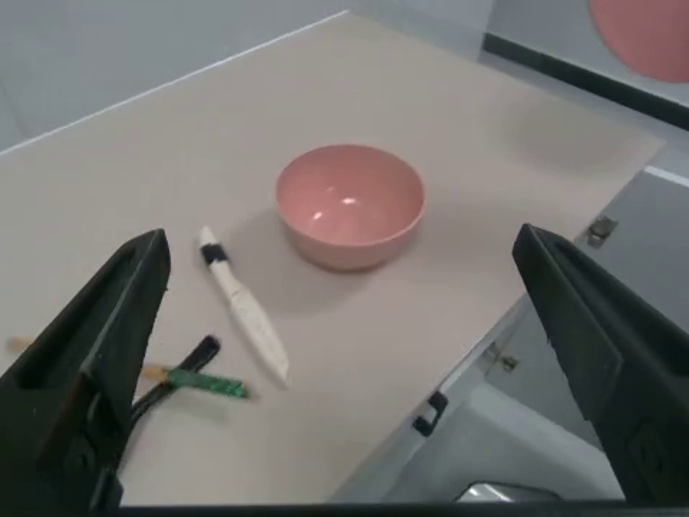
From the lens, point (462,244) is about 20.6 in away.
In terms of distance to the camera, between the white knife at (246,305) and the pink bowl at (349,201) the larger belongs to the pink bowl.
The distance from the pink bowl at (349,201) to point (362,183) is 1.0 in.
